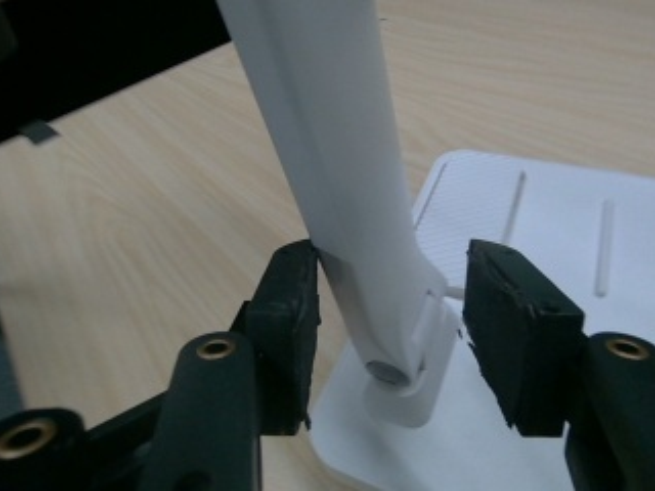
depth to the spot at column 604, row 342: 6.7 centimeters
farther from viewpoint the spot at column 80, row 385 vs the spot at column 46, row 311: the spot at column 46, row 311
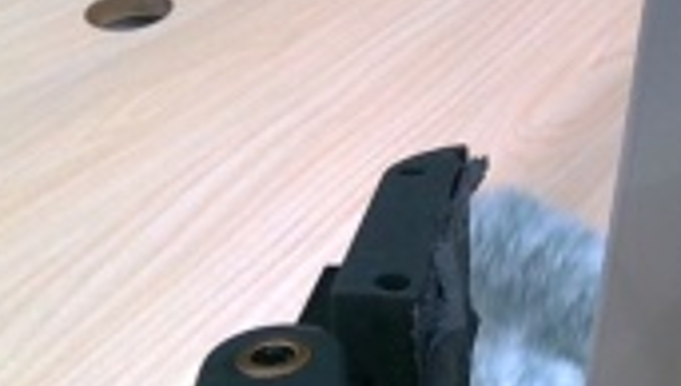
depth to the spot at column 153, row 292: 37.0 centimeters
farther from viewpoint the spot at column 193, row 216 vs the spot at column 531, row 13: the spot at column 531, row 13
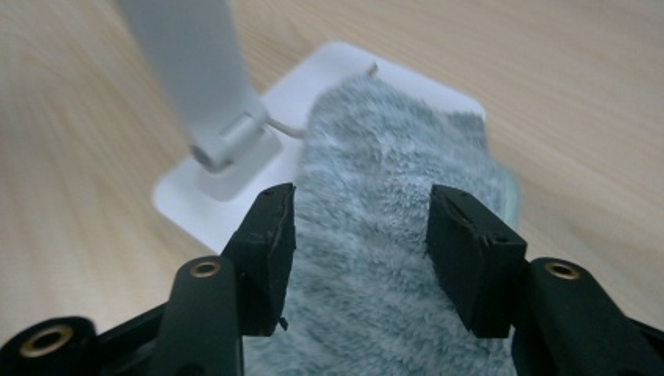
depth to the spot at column 318, row 66: 22.9 centimeters
farther from viewpoint the spot at column 77, row 303 vs the spot at column 577, row 182: the spot at column 577, row 182
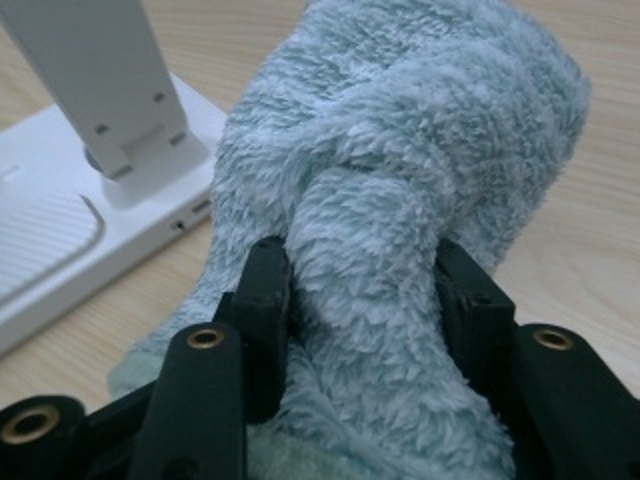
depth to the spot at column 427, row 149: 8.6 centimeters
farther from viewpoint the spot at column 379, row 415 vs the spot at column 15, row 281: the spot at column 15, row 281
